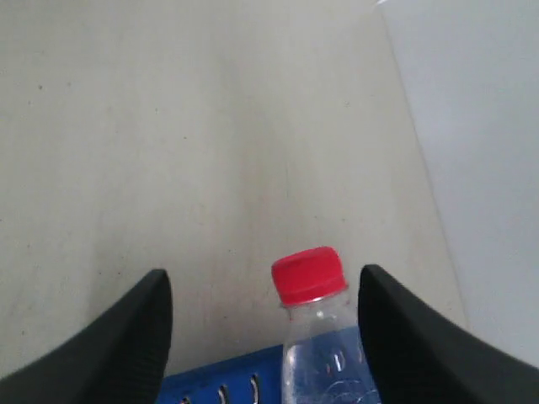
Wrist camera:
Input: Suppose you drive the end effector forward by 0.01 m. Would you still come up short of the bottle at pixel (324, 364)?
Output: Yes
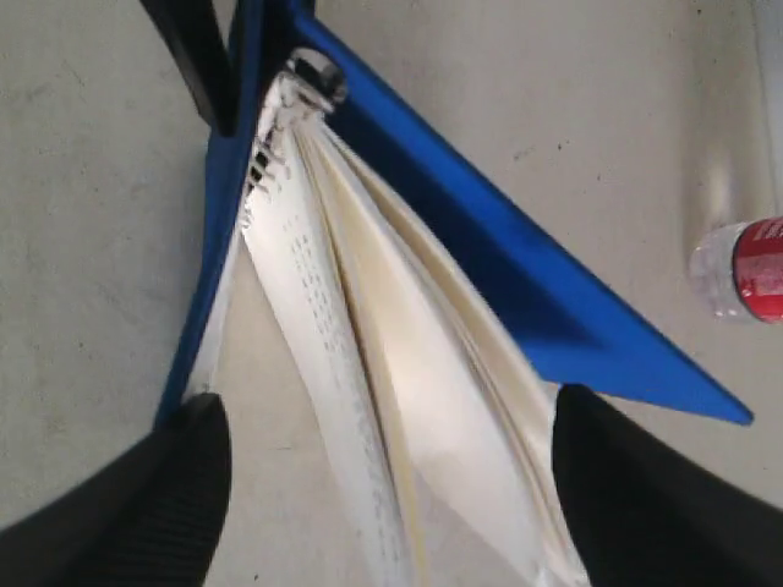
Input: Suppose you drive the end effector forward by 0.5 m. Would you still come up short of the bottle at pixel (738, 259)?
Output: No
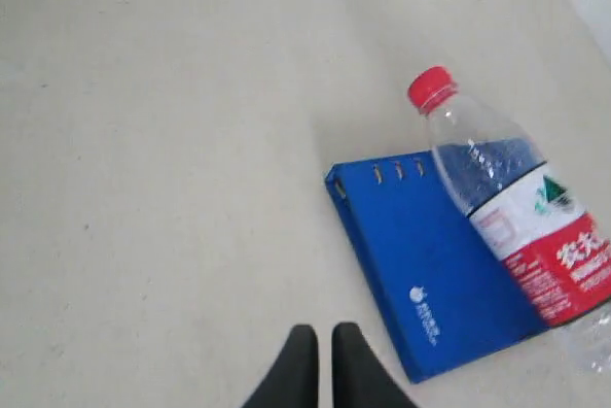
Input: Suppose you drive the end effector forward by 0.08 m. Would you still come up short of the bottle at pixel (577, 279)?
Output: Yes
